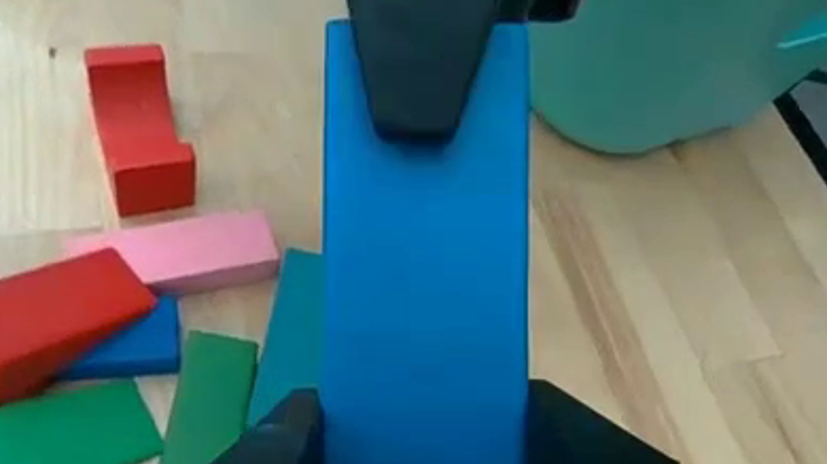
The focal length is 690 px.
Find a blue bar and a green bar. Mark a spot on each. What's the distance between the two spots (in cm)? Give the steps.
Blue bar: at (423, 202), depth: about 9.7 cm
Green bar: at (24, 452), depth: about 20.2 cm
Difference in the image plane: about 12.0 cm
Depth difference = 20.2 - 9.7 = 10.5 cm
Distance = sqrt(difference in the image plane^2 + depth difference^2) = sqrt(12.0^2 + 10.5^2) = 15.9 cm
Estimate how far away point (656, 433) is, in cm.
27.5
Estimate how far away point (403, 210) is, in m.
0.097
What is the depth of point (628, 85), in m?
0.291
